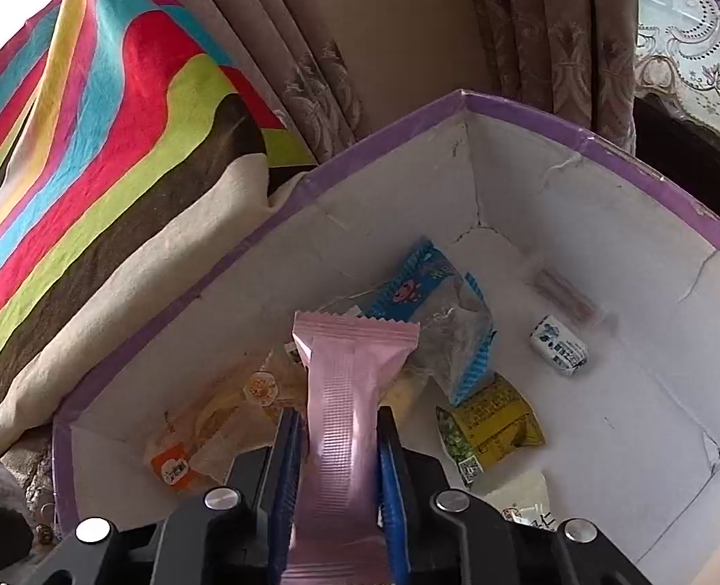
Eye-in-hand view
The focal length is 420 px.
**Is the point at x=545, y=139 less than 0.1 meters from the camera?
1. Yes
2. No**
2

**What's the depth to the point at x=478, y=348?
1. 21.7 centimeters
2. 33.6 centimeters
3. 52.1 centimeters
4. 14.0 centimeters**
1

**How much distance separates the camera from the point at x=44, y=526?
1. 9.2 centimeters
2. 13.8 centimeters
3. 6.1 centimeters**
2

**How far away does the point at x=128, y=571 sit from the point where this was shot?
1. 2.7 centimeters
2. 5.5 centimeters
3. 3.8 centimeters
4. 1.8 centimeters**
2

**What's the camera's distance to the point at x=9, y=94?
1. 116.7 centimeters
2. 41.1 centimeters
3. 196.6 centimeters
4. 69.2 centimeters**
2

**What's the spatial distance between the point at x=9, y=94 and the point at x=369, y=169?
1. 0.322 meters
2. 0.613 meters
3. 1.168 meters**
2

